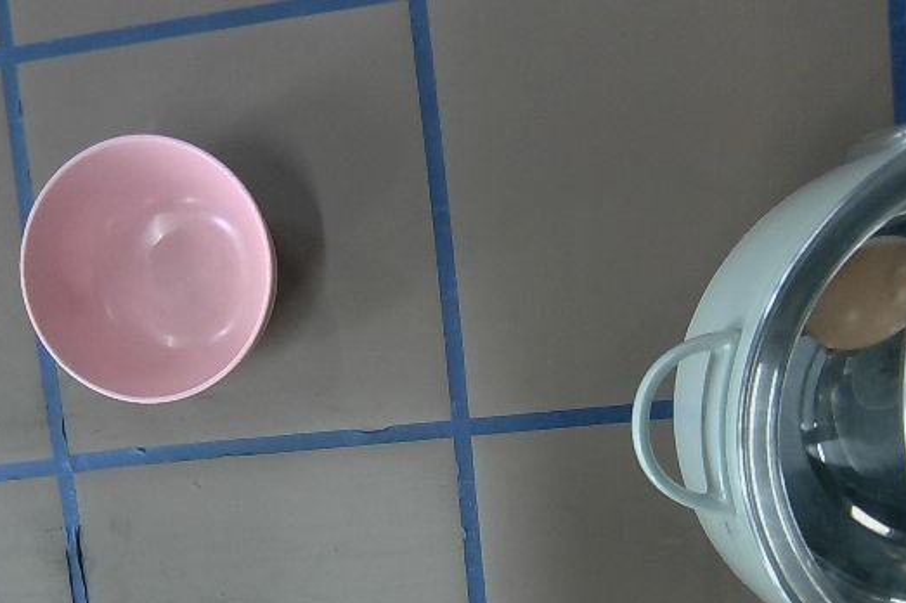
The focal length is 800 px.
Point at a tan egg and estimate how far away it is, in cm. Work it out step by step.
Pixel: (863, 307)
Opposite edges: (841, 349), (905, 238)
Apparent size = √((905 − 841)² + (349 − 238)²) = 128 px
Physical size ≈ 5.4 cm
Distance = focal length × physical size ÷ apparent size = 800 × 5.4 ÷ 128 = 33.8 cm
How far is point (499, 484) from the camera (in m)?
0.45
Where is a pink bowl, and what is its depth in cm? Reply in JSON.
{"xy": [148, 246], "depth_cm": 45.2}
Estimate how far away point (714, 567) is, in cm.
43.7
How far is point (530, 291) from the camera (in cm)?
43.5
